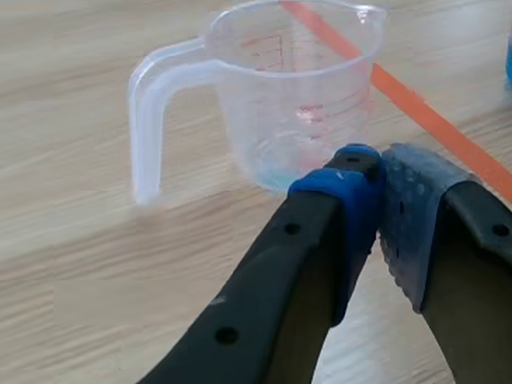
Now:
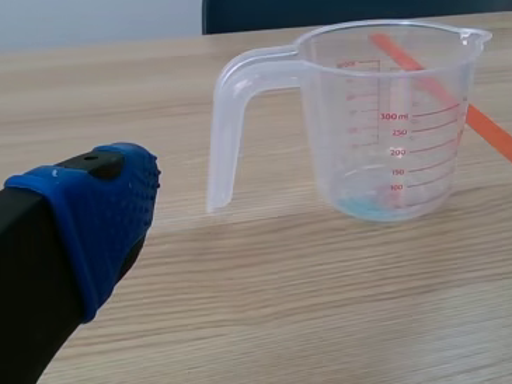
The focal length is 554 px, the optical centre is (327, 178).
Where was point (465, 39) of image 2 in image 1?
[362, 19]
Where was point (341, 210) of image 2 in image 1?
[264, 184]
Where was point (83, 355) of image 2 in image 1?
[60, 371]
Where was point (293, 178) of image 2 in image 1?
[211, 154]
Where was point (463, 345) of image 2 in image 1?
[392, 299]
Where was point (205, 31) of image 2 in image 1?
out of view
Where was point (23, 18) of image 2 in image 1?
out of view
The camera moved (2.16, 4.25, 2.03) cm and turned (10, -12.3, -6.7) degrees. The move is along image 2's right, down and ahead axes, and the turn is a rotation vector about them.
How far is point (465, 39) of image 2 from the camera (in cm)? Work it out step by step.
Same point in image 1: (362, 19)
Lens distortion: small
Without the rotation = (362, 19) rotated by (-10, 12.3, 6.7) degrees = (495, 128)
Parallax in y = 128 - 39 = 89 px
Pixels from centre = 128 - 178 = -50 px
Depth = (focal length × move down - pixels from centre × move ahead) / parallax = (554 × 4.25 - (-50) × 2.03) / 89 = (2354.5 - (-101.5)) / 89 = 2456 / 89 = 27.6 cm
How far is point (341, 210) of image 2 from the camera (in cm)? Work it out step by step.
Same point in image 1: (264, 184)
Lens distortion: small
Without the rotation = (264, 184) rotated by (-10, 12.3, 6.7) degrees = (377, 281)
Parallax in y = 281 - 210 = 71 px
Pixels from centre = 281 - 178 = 103 px
Depth = (focal length × move down - pixels from centre × move ahead) / parallax = (554 × 4.25 - 103 × 2.03) / 71 = (2354.5 - 209.09) / 71 = 2145.41 / 71 = 30.2 cm
